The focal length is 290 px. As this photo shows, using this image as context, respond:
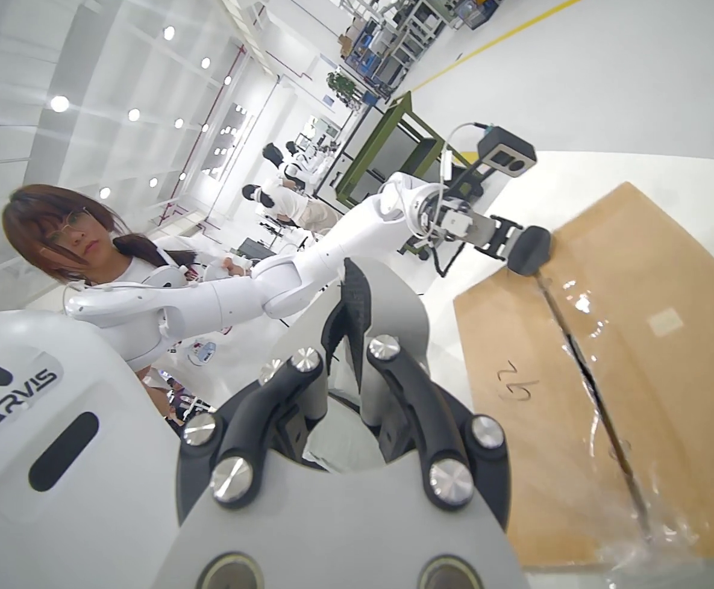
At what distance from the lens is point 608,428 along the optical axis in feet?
0.697

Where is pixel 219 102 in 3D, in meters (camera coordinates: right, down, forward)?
(-2.927, -4.038, 5.692)

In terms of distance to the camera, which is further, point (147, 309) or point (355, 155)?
point (355, 155)

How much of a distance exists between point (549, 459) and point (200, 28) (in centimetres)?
686.2

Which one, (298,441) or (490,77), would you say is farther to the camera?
(490,77)

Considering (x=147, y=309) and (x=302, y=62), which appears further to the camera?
(x=302, y=62)

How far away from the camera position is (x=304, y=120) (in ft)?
18.961

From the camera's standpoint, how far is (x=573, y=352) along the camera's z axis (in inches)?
10.22

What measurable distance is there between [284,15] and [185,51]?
183.9 cm

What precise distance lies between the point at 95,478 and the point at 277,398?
272 millimetres

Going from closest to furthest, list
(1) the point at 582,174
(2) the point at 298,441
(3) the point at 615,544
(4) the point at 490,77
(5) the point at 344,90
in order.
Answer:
1. (2) the point at 298,441
2. (3) the point at 615,544
3. (1) the point at 582,174
4. (4) the point at 490,77
5. (5) the point at 344,90

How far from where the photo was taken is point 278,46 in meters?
5.366

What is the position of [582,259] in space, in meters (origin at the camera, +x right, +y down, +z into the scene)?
(0.231, -0.036, 0.287)

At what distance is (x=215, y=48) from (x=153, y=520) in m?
7.146

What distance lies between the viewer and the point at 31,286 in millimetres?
3737

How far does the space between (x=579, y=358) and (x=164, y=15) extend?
6.226 meters

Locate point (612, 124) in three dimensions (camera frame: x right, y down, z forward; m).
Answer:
(1.197, -0.790, 1.235)

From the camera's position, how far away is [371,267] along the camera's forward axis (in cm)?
11.1

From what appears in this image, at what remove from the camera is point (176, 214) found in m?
5.902

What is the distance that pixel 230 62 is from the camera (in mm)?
5527

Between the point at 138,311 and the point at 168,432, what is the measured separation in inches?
7.81

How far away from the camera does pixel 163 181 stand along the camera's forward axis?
5.707 m

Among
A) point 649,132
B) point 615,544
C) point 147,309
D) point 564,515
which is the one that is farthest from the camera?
point 649,132
